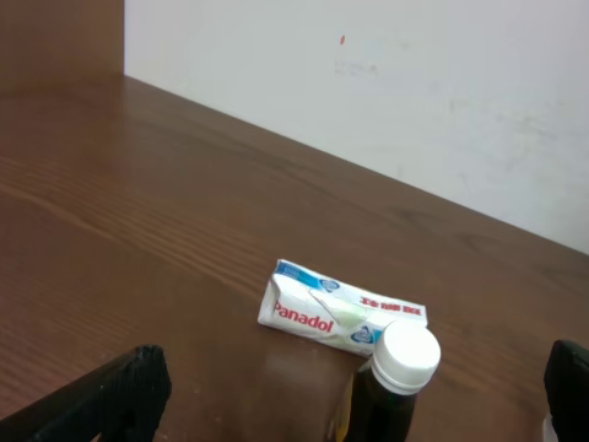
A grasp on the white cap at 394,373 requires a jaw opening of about twenty-nine millimetres.
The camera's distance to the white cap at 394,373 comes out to one hundred eighty-two millimetres.
